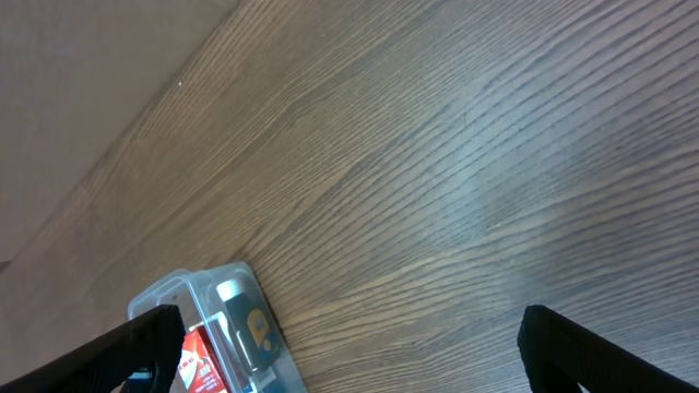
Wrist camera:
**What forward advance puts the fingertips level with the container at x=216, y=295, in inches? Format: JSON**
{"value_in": 9.5}

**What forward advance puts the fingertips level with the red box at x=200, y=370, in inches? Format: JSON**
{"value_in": 8.6}

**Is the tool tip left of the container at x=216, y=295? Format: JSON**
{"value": false}

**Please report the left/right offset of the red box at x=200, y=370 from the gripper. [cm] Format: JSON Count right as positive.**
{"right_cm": -17.4}

